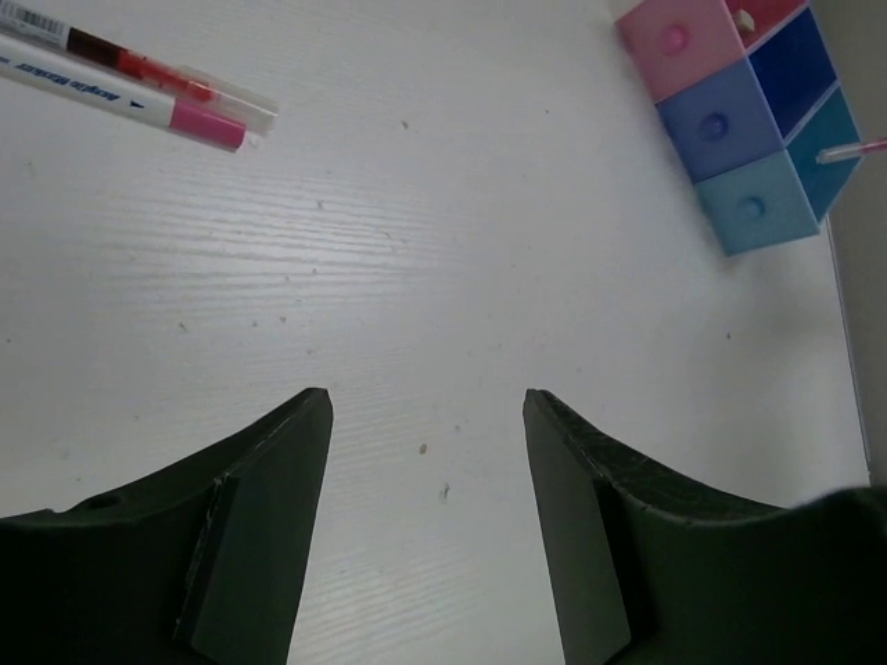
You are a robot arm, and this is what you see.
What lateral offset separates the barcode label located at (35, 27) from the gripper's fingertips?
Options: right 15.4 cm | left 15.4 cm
left 15.4 cm

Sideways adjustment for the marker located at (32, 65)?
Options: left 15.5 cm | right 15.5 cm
left 15.5 cm

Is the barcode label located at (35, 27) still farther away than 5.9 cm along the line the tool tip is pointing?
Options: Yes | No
Yes

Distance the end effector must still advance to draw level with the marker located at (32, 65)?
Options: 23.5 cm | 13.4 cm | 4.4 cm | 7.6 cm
13.4 cm

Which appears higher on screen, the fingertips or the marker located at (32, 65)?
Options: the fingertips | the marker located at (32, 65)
the marker located at (32, 65)

